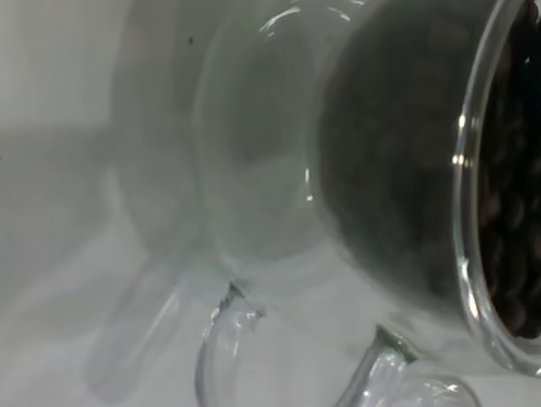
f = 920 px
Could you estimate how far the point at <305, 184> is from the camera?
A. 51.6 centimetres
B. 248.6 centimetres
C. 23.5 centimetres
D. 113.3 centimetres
C
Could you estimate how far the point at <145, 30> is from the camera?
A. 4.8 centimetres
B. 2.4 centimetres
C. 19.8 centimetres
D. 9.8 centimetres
C
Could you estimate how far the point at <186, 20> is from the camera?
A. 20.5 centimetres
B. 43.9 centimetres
A
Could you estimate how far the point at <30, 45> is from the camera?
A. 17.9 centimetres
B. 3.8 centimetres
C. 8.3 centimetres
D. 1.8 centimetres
A
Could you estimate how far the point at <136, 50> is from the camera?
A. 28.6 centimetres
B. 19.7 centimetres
B
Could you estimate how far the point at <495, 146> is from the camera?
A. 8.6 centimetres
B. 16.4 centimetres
B
